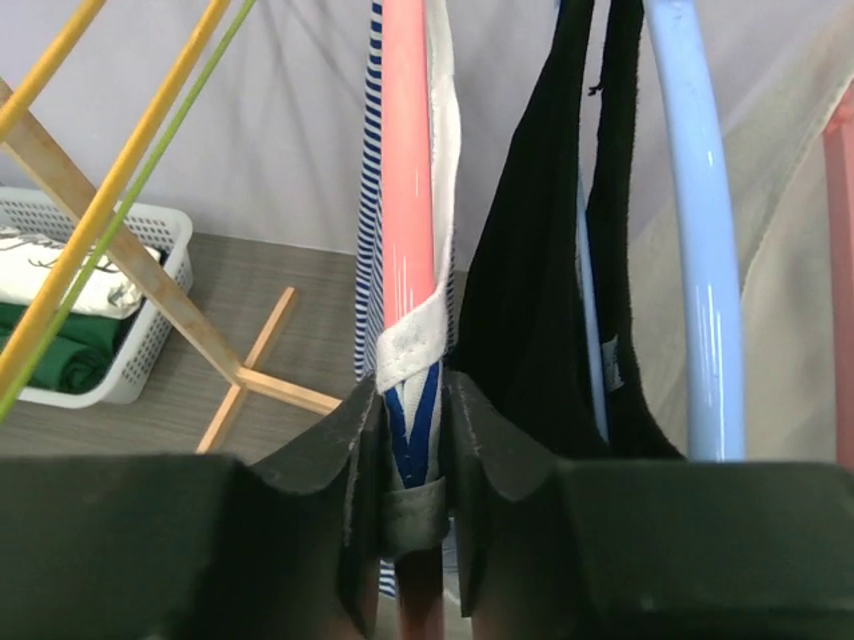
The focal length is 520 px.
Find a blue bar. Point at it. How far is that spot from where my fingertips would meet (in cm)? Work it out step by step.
Where the fingertips would meet: pixel (419, 382), depth ≈ 14.9 cm
Blue bar: pixel (707, 234), depth ≈ 11.6 cm
Forward = object depth - fingertip depth = 11.6 - 14.9 = -3.3 cm
Right of the fingertips ≈ 6.5 cm
Down from the fingertips ≈ -3.7 cm
Total distance = √(forward² + right² + down²) = √((-3.3)² + 6.5² + (-3.7)²) = 8.2 cm
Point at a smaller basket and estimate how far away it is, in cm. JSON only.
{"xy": [162, 227], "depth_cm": 66.8}
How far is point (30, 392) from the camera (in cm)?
53.8
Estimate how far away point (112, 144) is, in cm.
63.5
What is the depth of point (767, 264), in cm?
31.6
